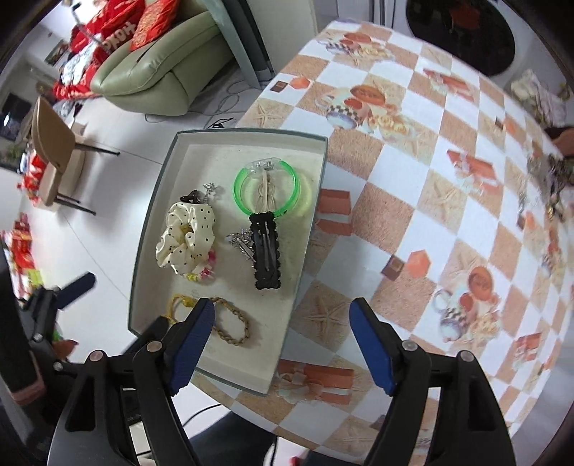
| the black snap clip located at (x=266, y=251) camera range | 23 centimeters |
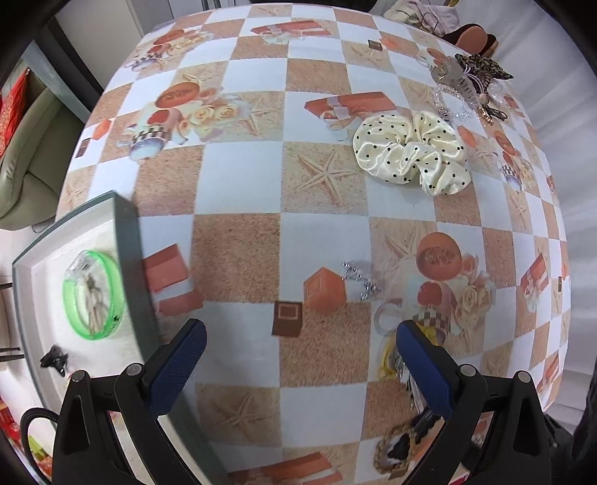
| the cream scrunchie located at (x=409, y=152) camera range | 15 centimeters |
